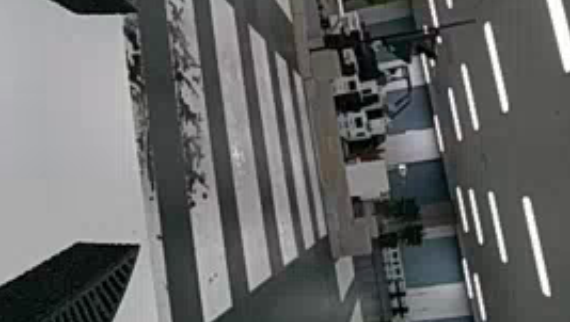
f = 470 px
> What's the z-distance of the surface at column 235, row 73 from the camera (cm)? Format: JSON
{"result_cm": 370.4}
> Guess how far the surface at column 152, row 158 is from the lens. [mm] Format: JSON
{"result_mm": 2235}
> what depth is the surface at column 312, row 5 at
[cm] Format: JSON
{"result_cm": 830.6}
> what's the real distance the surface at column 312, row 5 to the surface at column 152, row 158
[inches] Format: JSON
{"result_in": 267.8}
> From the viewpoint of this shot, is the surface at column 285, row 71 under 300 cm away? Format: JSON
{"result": false}
